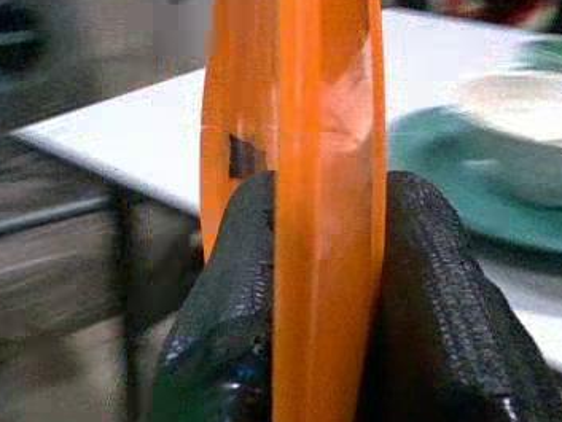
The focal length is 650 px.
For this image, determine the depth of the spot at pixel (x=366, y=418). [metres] 0.067 m
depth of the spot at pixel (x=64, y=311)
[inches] 35.0 in
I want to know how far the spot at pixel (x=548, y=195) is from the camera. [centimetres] 41.0 cm
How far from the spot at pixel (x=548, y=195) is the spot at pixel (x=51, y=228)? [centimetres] 68.7 cm
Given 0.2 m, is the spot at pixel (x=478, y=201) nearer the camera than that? No
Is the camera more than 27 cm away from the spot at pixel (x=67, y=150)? Yes
